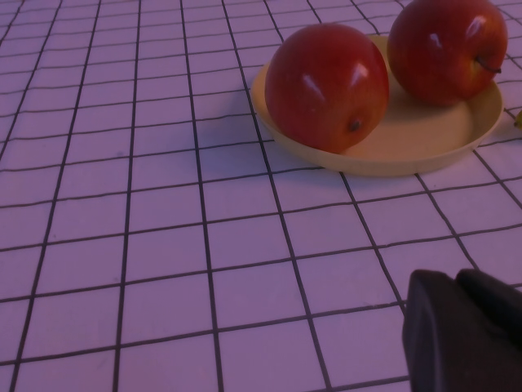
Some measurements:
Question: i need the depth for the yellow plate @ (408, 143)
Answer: 34.0 centimeters

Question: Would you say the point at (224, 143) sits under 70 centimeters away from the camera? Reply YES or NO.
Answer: YES

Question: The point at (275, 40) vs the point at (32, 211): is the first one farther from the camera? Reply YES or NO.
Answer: YES

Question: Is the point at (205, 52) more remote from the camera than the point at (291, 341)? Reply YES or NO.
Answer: YES

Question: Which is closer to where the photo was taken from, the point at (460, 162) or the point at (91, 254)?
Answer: the point at (91, 254)

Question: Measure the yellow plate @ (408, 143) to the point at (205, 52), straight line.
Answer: 21.6 centimeters

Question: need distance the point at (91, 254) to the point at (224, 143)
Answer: 12.4 centimeters

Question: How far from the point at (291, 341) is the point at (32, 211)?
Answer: 18.4 centimeters

